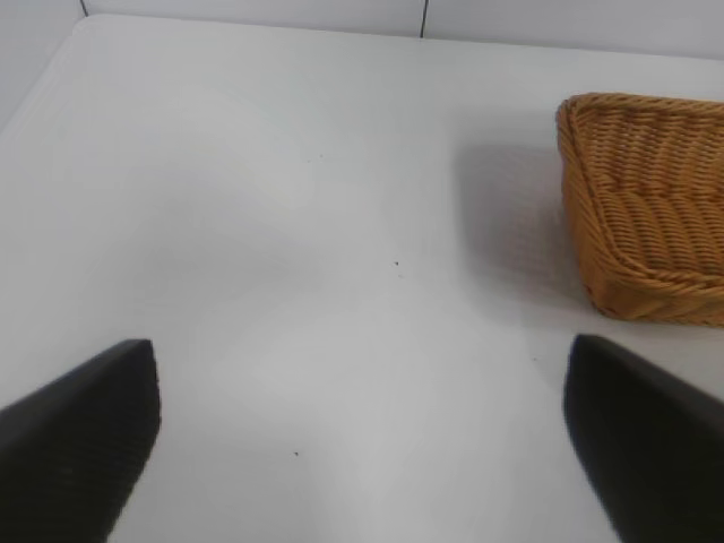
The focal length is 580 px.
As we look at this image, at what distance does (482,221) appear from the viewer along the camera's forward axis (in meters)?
0.500

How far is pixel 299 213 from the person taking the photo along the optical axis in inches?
19.51

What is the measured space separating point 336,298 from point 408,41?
0.369m

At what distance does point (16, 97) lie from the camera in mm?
566

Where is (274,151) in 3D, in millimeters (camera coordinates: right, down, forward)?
(-88, -98, 542)

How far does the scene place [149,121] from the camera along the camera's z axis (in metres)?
0.558

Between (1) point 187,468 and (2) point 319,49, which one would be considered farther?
(2) point 319,49

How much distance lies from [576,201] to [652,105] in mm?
130

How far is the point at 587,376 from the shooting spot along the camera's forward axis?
0.376 ft

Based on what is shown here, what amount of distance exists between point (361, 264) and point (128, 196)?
0.682ft

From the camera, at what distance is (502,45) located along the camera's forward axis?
2.222 ft

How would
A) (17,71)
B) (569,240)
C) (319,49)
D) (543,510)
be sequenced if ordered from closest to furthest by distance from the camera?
(543,510) < (569,240) < (17,71) < (319,49)

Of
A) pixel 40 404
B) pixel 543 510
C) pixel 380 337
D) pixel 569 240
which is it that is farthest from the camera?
pixel 569 240

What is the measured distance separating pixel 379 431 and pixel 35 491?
0.311 meters

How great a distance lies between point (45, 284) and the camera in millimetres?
436

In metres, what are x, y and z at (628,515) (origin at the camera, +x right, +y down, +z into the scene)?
(0.045, 0.045, 0.101)

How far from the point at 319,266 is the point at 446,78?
0.945 ft

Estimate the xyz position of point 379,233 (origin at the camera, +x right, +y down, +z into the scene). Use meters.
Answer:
(0.009, -0.019, 0.486)

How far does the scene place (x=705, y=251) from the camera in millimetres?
466

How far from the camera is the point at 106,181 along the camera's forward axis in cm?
50.5

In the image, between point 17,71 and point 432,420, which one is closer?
point 432,420

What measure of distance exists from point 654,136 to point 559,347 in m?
0.210

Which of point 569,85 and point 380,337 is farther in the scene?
point 569,85
